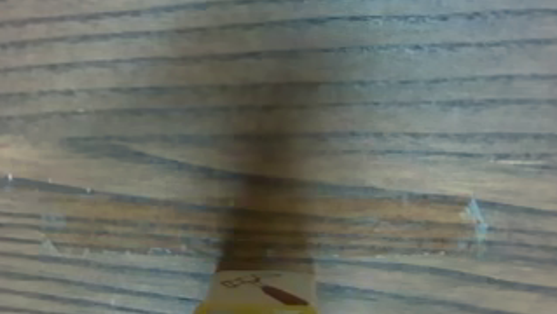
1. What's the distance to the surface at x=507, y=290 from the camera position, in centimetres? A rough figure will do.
17 cm
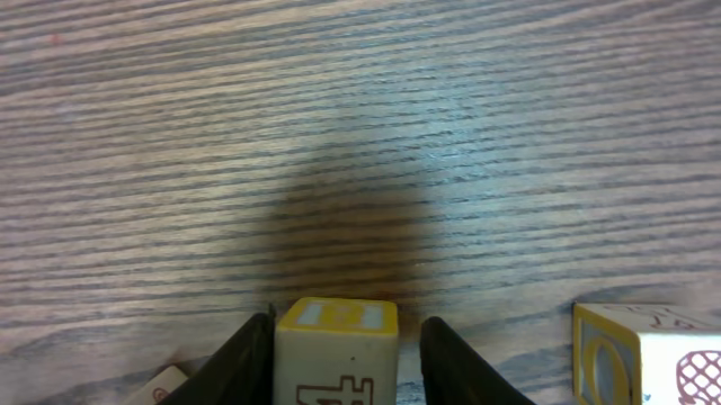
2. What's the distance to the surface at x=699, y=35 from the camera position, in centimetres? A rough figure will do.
11 cm
